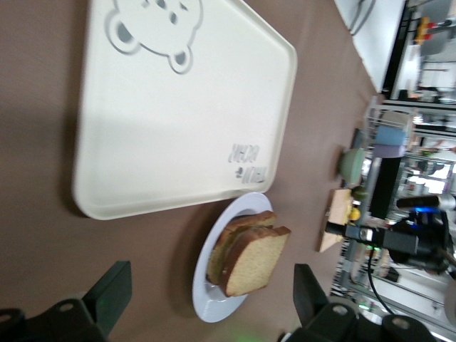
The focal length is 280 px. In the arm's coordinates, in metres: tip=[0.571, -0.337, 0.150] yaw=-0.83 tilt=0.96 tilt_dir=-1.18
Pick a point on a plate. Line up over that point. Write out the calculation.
Plate: pixel (212, 306)
Spot straight below the gripper: (86, 211)
Error right in the picture ≈ 0.143 m
Error up in the picture ≈ -0.228 m
Picture right, in the arm's axes = (cos(yaw), sin(yaw)) = (cos(-0.83), sin(-0.83)) = (0.675, -0.738)
Picture up, in the arm's axes = (-sin(yaw), cos(yaw)) = (0.738, 0.675)
Move = error right × picture right + error up × picture up = 0.143 × (0.675, -0.738) + (-0.228) × (0.738, 0.675) = (-0.072, -0.259) m
Goal = tip + move = (0.571, -0.337) + (-0.072, -0.259) = (0.499, -0.596) m
Length of the move = √((-0.072)² + (-0.259)²) = 0.269 m
Already lined up (within 0.02 m)? 0.269 ≥ 0.02, so no
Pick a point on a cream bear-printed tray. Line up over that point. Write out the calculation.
Cream bear-printed tray: pixel (189, 78)
Spot straight below the gripper: (86, 211)
Error right in the picture ≈ 0.145 m
Error up in the picture ≈ 0.106 m
Picture right, in the arm's axes = (cos(yaw), sin(yaw)) = (cos(-0.83), sin(-0.83)) = (0.675, -0.738)
Picture up, in the arm's axes = (-sin(yaw), cos(yaw)) = (0.738, 0.675)
Move = error right × picture right + error up × picture up = 0.145 × (0.675, -0.738) + 0.106 × (0.738, 0.675) = (0.176, -0.035) m
Goal = tip + move = (0.571, -0.337) + (0.176, -0.035) = (0.747, -0.372) m
Length of the move = √(0.176² + (-0.035)²) = 0.179 m
Already lined up (within 0.02 m)? 0.179 ≥ 0.02, so no
